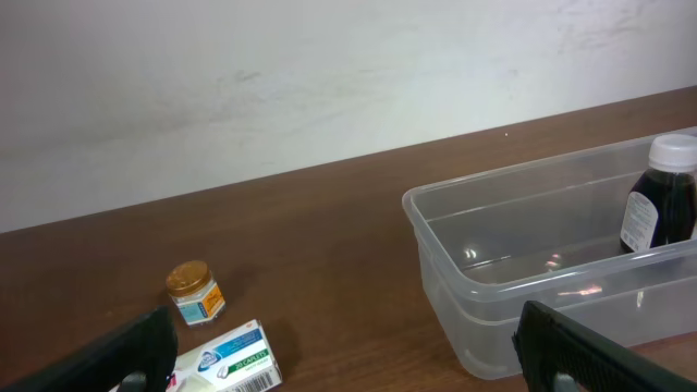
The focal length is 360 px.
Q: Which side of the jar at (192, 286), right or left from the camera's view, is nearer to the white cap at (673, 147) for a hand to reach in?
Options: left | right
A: right
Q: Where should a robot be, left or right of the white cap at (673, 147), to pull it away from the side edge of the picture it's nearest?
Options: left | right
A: left
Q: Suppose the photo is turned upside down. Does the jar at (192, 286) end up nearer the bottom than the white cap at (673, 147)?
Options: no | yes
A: no
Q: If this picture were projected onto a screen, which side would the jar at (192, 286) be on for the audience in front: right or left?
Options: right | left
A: left
